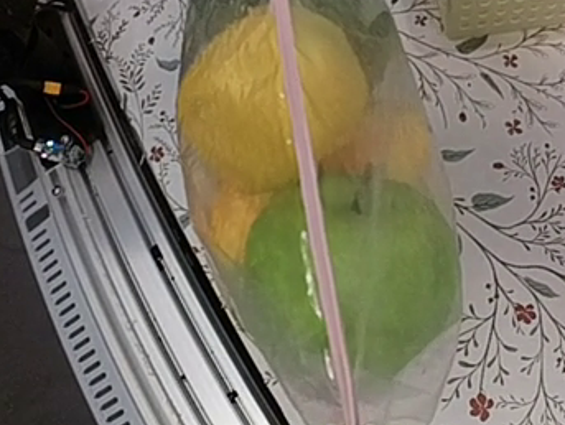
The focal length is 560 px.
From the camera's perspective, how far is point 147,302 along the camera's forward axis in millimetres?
442

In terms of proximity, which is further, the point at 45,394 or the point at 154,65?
the point at 154,65

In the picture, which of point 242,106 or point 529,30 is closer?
point 242,106

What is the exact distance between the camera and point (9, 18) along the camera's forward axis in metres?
0.410

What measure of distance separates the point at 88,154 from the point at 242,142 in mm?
360

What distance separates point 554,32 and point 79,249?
1.486 feet

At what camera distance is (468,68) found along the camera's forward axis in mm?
436

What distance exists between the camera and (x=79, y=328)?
1.470 ft

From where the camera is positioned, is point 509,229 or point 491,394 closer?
point 491,394

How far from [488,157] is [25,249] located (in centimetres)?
41.1

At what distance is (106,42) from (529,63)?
40.7cm

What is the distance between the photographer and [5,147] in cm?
52.8

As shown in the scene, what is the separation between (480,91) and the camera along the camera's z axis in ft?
1.404

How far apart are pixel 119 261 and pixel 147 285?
0.035 meters

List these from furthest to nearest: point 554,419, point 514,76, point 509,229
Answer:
point 514,76 > point 509,229 > point 554,419

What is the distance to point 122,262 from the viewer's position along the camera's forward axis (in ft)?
1.500

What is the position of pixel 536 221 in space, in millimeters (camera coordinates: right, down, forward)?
(187, 9, 387)

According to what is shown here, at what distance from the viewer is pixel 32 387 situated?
0.444 metres

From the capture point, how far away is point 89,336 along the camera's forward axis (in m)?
0.443

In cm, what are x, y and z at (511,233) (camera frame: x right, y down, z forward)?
(16.7, 1.7, 38.9)

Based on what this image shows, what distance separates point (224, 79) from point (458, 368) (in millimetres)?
281

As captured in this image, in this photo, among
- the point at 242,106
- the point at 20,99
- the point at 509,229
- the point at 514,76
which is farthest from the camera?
the point at 20,99

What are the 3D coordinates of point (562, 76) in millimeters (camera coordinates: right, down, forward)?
(230, -111, 414)
